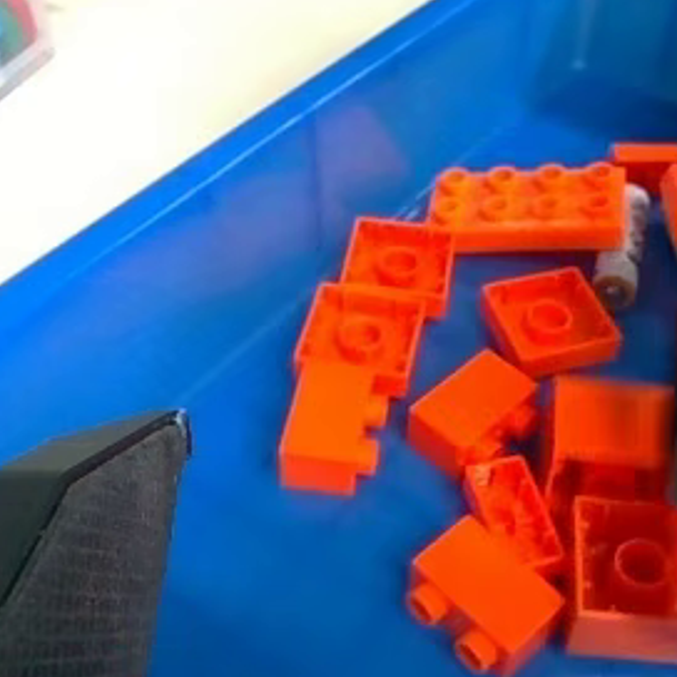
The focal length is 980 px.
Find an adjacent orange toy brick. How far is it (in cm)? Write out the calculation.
Location: (471, 591)
Edge pixels: (426, 548), (534, 651)
Size in the image = √((534 − 426)² + (651 − 548)²) = 149 px
Real size ≈ 3.1 cm
Distance from the camera = focal length × real size / size in the image = 980 × 3.1 / 149 = 20.4 cm
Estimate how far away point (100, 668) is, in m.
0.077
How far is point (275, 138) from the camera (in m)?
0.245
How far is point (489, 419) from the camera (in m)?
0.242
